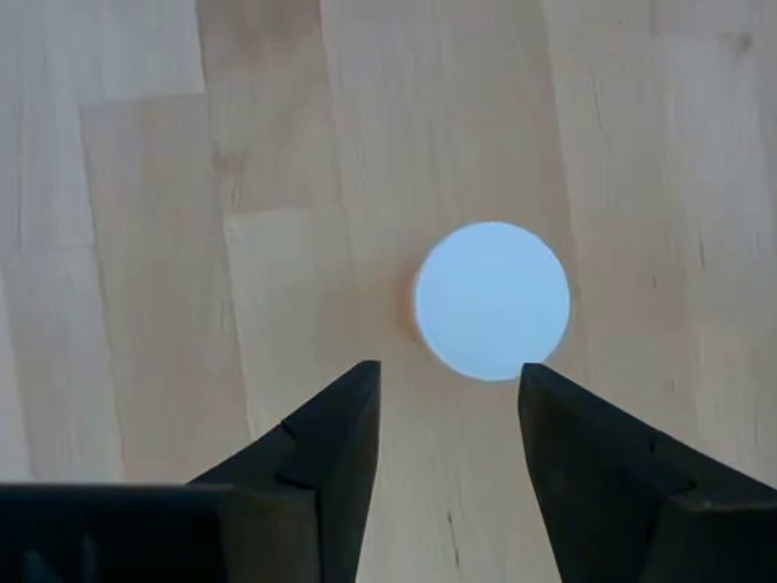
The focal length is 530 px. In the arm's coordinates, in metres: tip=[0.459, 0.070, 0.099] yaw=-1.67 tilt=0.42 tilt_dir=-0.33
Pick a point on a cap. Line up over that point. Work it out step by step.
Cap: pixel (492, 303)
Spot straight below the gripper: (405, 358)
Gap right in the image ≈ 0.018 m
Gap up in the image ≈ 0.019 m
Image right, in the arm's axes = (cos(yaw), sin(yaw)) = (cos(-1.67), sin(-1.67)) = (-0.099, -0.995)
Image up, in the arm's axes = (-sin(yaw), cos(yaw)) = (0.995, -0.099)
Move = gap right · image right + gap up · image up = 0.018 · (-0.099, -0.995) + 0.019 · (0.995, -0.099) = (0.017, -0.020) m
Goal = tip + move = (0.459, 0.070) + (0.017, -0.020) = (0.476, 0.050) m
Length of the move = √(0.017² + (-0.020)²) = 0.026 m
Lined up before the move (within 0.02 m)? 0.026 ≥ 0.02, so no
